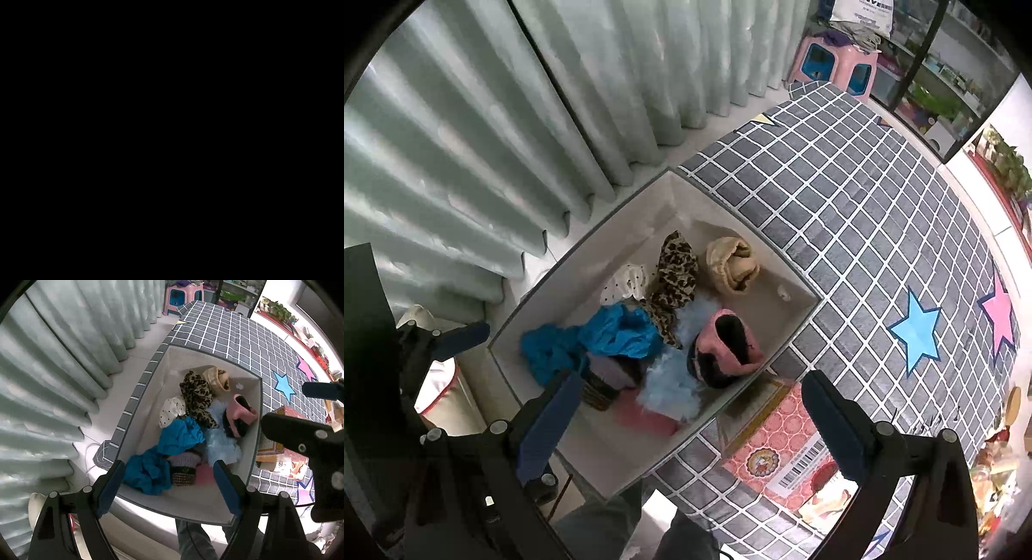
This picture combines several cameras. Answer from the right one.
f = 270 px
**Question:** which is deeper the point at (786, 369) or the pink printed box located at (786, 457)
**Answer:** The point at (786, 369)

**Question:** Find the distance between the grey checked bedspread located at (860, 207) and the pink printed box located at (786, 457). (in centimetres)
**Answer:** Around 36 cm

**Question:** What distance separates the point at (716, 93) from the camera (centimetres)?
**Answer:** Around 89 cm

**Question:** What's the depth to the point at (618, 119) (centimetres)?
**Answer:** Around 73 cm

